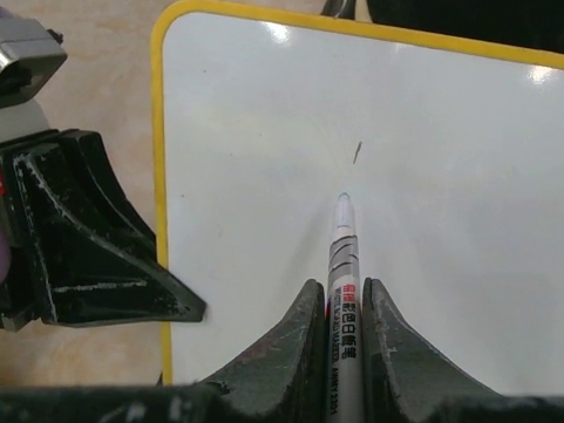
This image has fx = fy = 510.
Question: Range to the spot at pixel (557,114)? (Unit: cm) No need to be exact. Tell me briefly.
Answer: The spot at pixel (557,114) is at a depth of 20 centimetres.

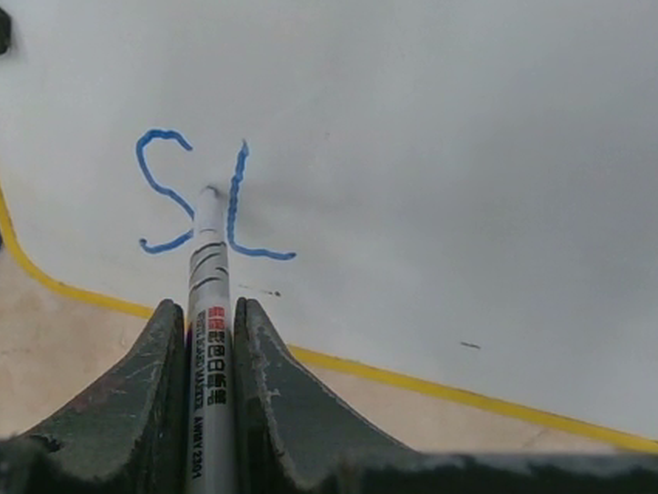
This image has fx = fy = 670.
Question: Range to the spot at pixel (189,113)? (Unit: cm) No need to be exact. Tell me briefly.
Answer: The spot at pixel (189,113) is at a depth of 19 centimetres.

